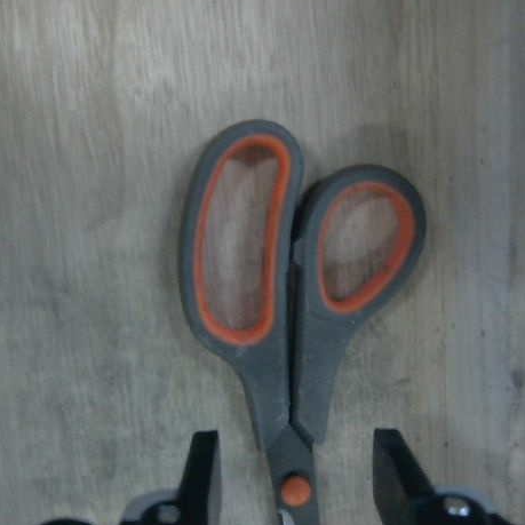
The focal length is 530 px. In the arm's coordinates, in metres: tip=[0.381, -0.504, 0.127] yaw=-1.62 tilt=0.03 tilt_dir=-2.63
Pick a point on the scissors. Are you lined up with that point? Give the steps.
Scissors: at (276, 374)
Going straight down, the gripper lands at: (291, 435)
Offset right in the image ≈ -0.005 m
Offset up in the image ≈ 0.022 m
Image right, in the arm's axes = (cos(yaw), sin(yaw)) = (cos(-1.62), sin(-1.62)) = (-0.049, -0.999)
Image up, in the arm's axes = (-sin(yaw), cos(yaw)) = (0.999, -0.049)
Move = offset right × image right + offset up × image up = -0.005 × (-0.049, -0.999) + 0.022 × (0.999, -0.049) = (0.022, 0.004) m
New position = tip + move = (0.381, -0.504) + (0.022, 0.004) = (0.403, -0.500) m
Length of the move = √(0.022² + 0.004²) = 0.022 m
Lined up (within 0.02 m)? 0.022 ≥ 0.02, so no
